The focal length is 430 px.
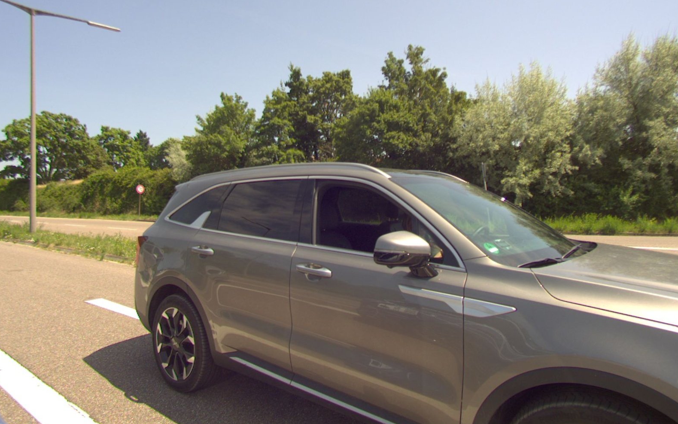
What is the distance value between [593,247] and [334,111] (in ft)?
97.7

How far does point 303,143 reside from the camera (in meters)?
32.0

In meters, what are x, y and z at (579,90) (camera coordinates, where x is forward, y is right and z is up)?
(23.22, 12.81, 6.31)

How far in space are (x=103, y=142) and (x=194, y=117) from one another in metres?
59.6

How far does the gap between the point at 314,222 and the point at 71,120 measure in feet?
220

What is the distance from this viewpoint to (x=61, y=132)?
179 ft

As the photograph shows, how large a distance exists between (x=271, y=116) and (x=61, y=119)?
44.8 metres

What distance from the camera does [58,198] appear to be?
4788 centimetres

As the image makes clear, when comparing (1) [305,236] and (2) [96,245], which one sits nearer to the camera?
(1) [305,236]

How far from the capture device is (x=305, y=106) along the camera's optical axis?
96.8 ft

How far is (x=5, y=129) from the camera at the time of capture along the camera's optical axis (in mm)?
52379

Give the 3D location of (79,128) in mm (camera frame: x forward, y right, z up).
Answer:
(57456, -36151, 11242)

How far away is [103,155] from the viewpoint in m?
70.0

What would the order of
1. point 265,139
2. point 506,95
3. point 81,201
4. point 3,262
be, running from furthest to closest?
point 81,201 → point 265,139 → point 506,95 → point 3,262

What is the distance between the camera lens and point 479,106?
21.3 metres

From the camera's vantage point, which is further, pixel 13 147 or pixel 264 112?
pixel 13 147

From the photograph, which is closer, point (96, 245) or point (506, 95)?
point (96, 245)

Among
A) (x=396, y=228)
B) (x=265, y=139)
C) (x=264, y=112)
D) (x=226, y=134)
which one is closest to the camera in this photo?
(x=396, y=228)

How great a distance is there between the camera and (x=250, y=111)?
30.8 meters

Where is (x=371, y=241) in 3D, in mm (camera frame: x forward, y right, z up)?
(4153, 311, -273)

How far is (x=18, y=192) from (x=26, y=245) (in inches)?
2105

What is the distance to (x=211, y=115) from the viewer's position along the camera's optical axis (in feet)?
112

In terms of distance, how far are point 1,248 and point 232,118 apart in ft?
59.3
